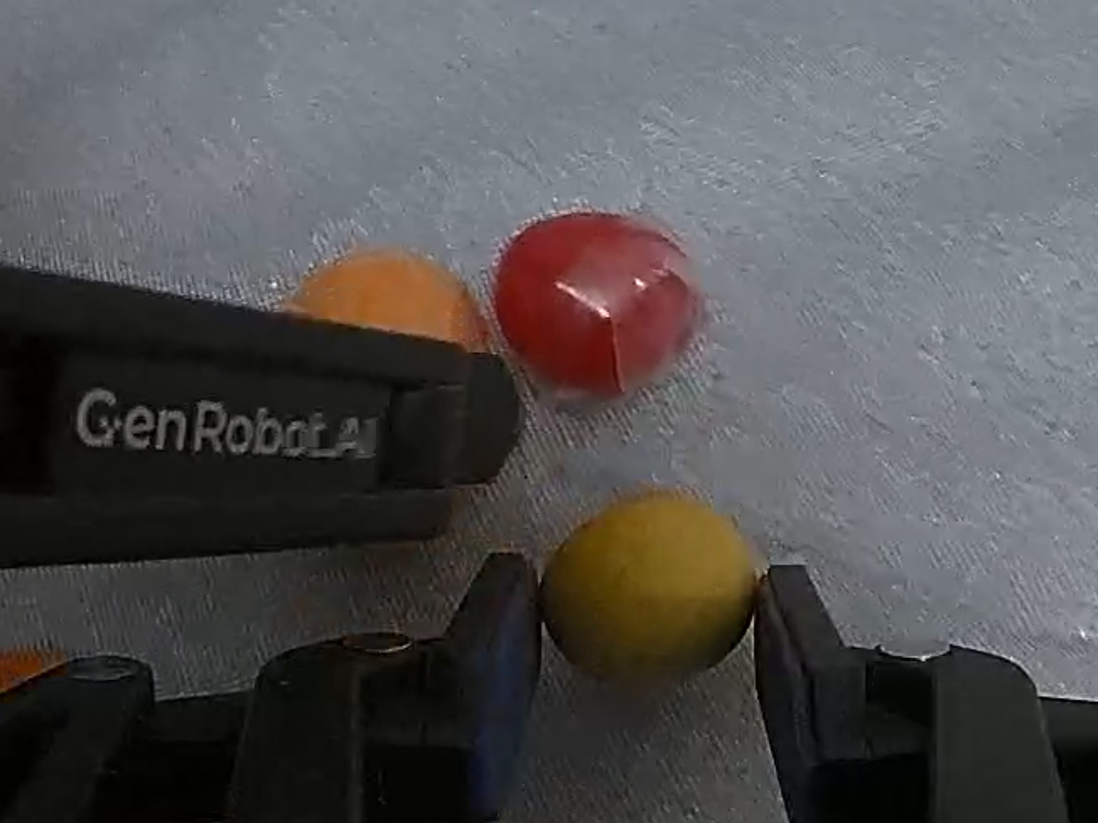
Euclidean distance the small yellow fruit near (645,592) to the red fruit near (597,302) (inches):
2.9
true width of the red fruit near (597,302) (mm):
34
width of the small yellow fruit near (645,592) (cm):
2.4
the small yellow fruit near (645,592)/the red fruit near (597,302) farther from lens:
red fruit
